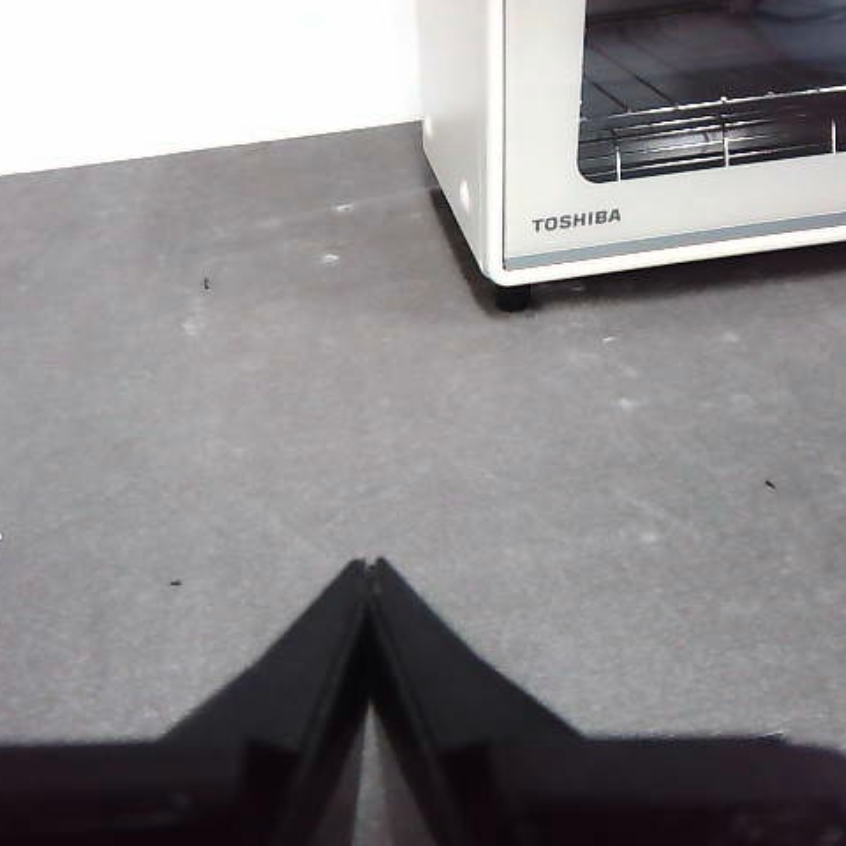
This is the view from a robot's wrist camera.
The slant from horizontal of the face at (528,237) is 90°.
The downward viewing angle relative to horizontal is 36°.
